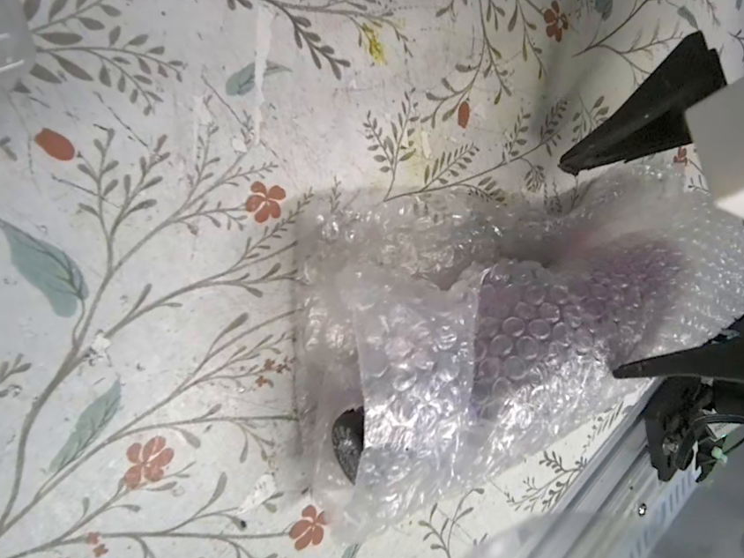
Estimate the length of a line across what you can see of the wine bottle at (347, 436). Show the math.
True span ≈ 2.3 cm
Edge pixels: (347, 411), (347, 479)
Span in the image = 479 - 411 = 68 px
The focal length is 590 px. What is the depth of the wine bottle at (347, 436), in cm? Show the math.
Distance = focal length * true span / span in the image = 590 * 2.3 / 68 = 20.0 cm
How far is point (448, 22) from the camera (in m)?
0.25
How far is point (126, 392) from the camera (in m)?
0.18
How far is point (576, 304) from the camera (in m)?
0.25
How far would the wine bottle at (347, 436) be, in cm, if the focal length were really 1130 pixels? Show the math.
Distance = focal length * true span / span in the image = 1130 * 2.3 / 68 = 38.2 cm
